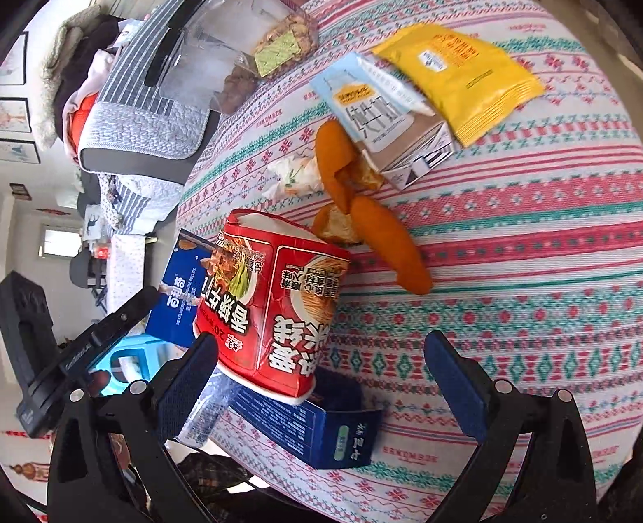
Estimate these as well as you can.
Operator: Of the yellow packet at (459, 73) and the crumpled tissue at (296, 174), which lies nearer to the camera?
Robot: yellow packet
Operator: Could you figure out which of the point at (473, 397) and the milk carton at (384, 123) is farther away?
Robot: milk carton at (384, 123)
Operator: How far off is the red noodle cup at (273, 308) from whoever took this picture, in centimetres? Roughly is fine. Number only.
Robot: 12
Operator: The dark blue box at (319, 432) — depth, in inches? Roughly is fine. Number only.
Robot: 5
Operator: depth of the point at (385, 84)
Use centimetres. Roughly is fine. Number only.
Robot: 14
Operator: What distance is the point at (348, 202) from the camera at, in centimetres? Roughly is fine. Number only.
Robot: 16
